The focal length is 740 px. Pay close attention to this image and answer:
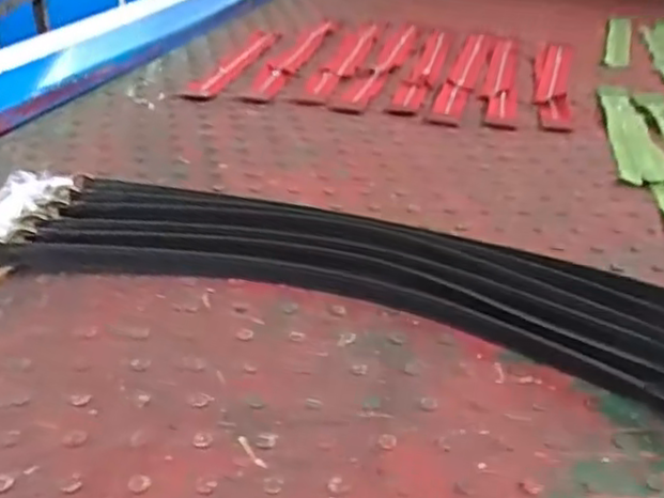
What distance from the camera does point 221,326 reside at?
45.8 cm

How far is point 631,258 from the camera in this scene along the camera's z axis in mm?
558

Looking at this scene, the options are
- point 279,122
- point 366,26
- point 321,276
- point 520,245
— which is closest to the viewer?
point 321,276

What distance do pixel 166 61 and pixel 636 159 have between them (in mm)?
569

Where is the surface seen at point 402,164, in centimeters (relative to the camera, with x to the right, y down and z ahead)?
(6.6, -8.0, 69.7)

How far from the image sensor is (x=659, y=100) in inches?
34.06

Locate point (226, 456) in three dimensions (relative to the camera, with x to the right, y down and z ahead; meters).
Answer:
(-0.052, 0.103, 0.366)

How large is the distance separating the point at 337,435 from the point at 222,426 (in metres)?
0.060

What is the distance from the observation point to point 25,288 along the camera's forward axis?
1.595 feet

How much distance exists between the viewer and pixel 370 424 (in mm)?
388

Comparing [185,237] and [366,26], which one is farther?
[366,26]

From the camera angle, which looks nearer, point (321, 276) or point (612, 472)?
point (612, 472)

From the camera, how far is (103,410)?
39.0 centimetres

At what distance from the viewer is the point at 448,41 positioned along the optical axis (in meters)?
1.069

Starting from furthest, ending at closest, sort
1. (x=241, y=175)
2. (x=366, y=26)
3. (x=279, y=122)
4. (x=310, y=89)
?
1. (x=366, y=26)
2. (x=310, y=89)
3. (x=279, y=122)
4. (x=241, y=175)

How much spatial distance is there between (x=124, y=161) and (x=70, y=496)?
1.292 ft

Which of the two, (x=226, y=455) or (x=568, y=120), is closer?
(x=226, y=455)

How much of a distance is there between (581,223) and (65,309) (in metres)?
0.398

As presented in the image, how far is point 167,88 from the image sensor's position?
846 millimetres

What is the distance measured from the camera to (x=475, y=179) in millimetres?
675

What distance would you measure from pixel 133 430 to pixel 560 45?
0.922m

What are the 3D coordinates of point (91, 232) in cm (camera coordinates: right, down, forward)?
(-17.1, -1.2, 52.6)

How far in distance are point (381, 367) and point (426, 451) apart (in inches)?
2.70
